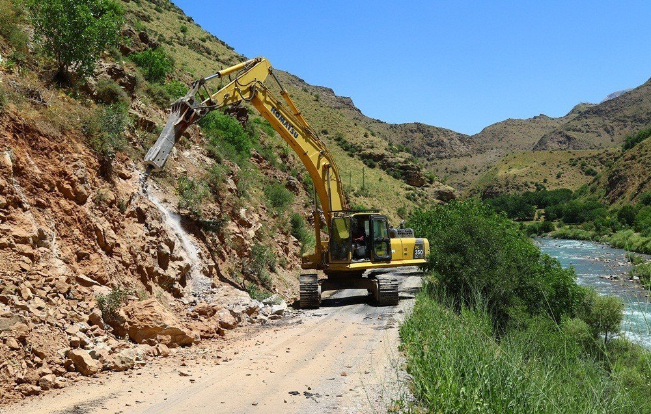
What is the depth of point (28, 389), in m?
7.15
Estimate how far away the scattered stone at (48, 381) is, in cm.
741.4
